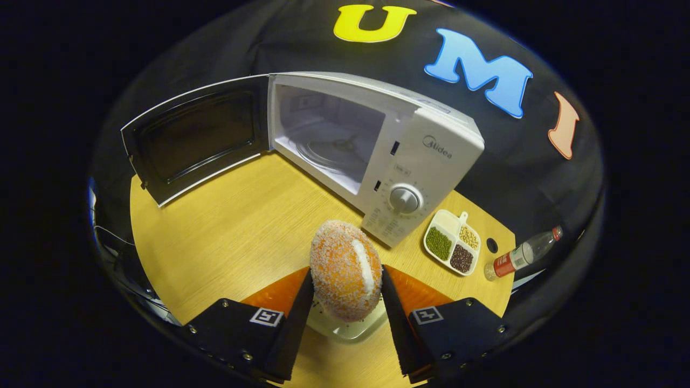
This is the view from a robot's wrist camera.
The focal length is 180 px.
How far off is the surface at (308,150) from whoever took this picture? I need it in cm. Digits only. Answer: 34.7
How far off is the surface at (354,210) from whoever took this picture? I need it in cm. Digits only. Answer: 31.9
How far off is the surface at (419,284) from whoever took this picture? I need it in cm. Digits only. Answer: 9.9
